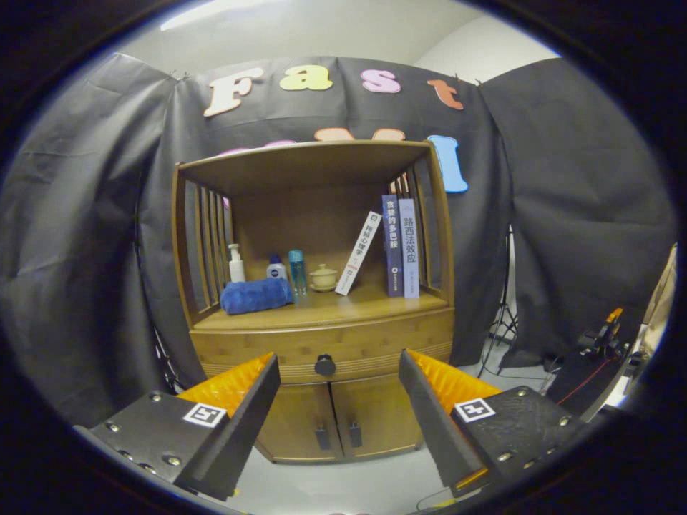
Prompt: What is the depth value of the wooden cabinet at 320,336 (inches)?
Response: approximately 16.2 in

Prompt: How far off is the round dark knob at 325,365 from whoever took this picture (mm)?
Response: approximately 391 mm

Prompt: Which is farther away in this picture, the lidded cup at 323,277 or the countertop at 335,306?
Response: the lidded cup

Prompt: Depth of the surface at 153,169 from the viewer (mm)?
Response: approximately 647 mm

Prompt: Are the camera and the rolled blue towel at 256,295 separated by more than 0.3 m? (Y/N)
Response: Y

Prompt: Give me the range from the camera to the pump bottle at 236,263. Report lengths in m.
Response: approximately 0.658 m

